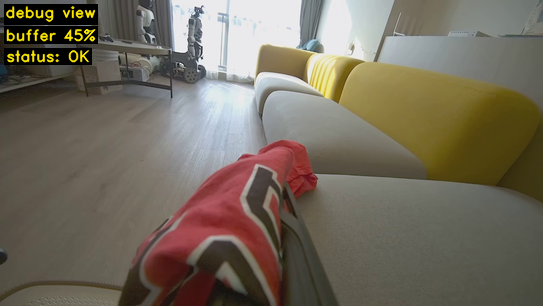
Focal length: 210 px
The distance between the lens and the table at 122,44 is 1.96m.
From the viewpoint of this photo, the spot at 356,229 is 0.40m away.
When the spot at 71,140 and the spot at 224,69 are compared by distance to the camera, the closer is the spot at 71,140.
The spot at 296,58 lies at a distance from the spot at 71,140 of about 2.47m.
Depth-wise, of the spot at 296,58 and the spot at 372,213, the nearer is the spot at 372,213.
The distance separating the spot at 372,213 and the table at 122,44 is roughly 2.49m.
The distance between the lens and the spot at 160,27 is 3.25m.
